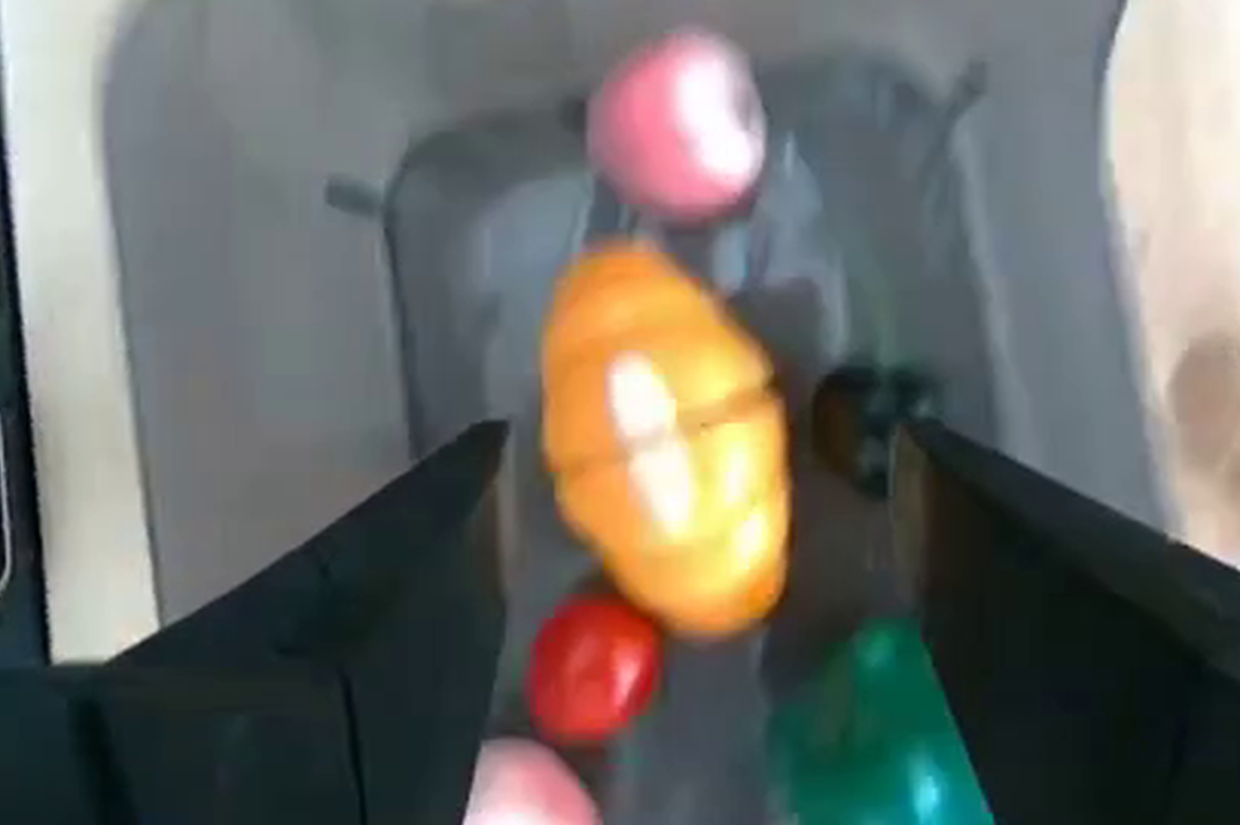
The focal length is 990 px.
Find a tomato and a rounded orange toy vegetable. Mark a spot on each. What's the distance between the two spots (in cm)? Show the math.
Tomato: pixel (598, 643), depth ≈ 18.0 cm
Rounded orange toy vegetable: pixel (659, 406), depth ≈ 16.9 cm
Difference across the image ≈ 4.6 cm
Depth difference = 18.0 - 16.9 = 1.1 cm
Total distance = √(difference across the image² + depth difference²) = √(4.6² + 1.1²) = 4.7 cm
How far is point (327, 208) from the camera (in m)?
0.199
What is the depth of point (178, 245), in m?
0.149
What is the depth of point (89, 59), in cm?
22.7
